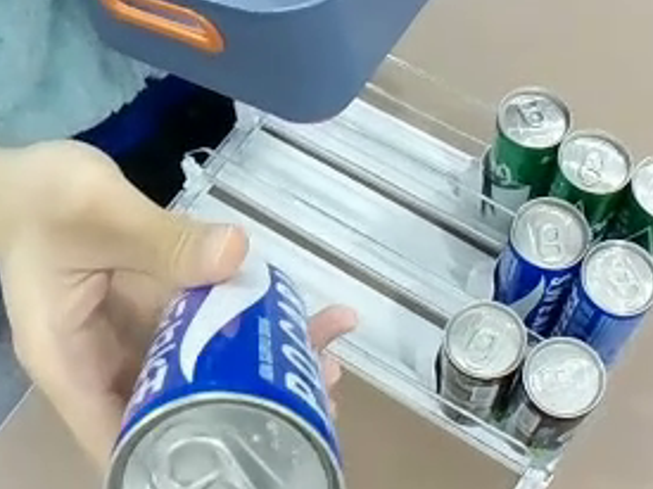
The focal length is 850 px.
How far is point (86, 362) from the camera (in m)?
0.27
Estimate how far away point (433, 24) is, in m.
0.78
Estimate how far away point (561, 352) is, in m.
0.51
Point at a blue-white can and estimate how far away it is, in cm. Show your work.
Pixel: (549, 231)
Opposite edges: (506, 248), (574, 277)
Size in pixels = sqrt((574 - 506)^2 + (277 - 248)^2) = 74 px
Actual size ≈ 4.8 cm
Distance = focal length * actual size / size in pixels = 850 * 4.8 / 74 = 55.1 cm
